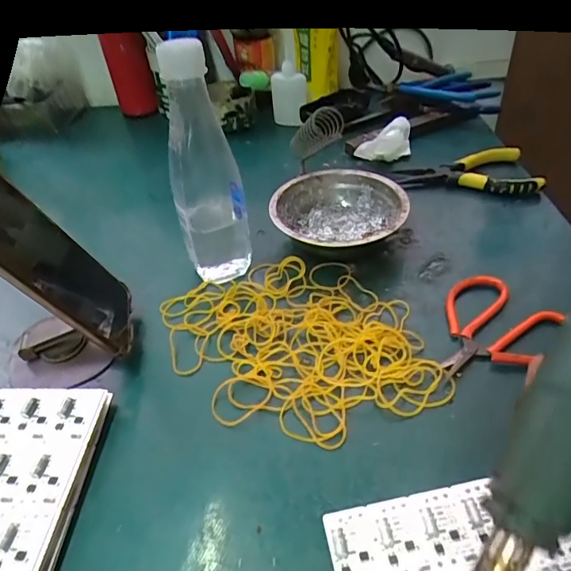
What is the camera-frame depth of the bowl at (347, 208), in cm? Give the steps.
Edge pixels: (268, 208), (410, 208)
Actual span parallel to the image plane ≈ 13.7 cm
Span in pixels = 410 - 268 = 142 px
Focal length ≈ 450 px
Depth = focal length · actual span / span in pixels = 450 · 13.7 / 142 = 43.4 cm
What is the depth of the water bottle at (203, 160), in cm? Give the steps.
Edge pixels: (176, 39), (226, 281)
Actual span parallel to the image plane ≈ 20.2 cm
Span in pixels = √((226 - 176)² + (281 - 39)²) = 247 px
Depth = focal length · actual span / span in pixels = 450 · 20.2 / 247 = 36.8 cm
